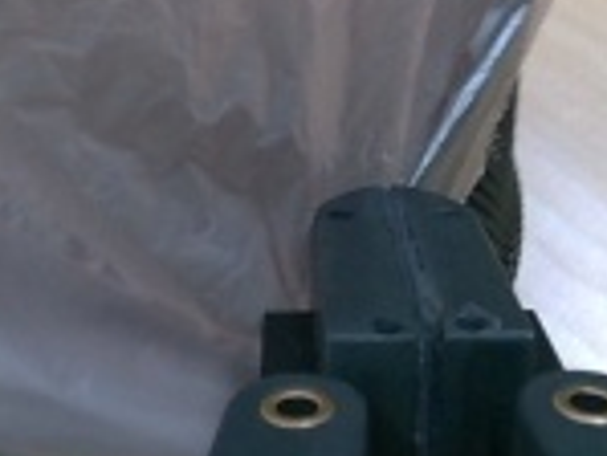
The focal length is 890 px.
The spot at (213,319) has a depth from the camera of 14.4 cm.
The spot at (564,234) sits 27.9 cm from the camera.
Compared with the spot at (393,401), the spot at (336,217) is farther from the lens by 3.7 cm.
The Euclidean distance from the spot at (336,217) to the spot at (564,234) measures 17.9 cm.
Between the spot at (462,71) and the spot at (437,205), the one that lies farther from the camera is the spot at (462,71).
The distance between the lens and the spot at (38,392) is 12.7 cm.
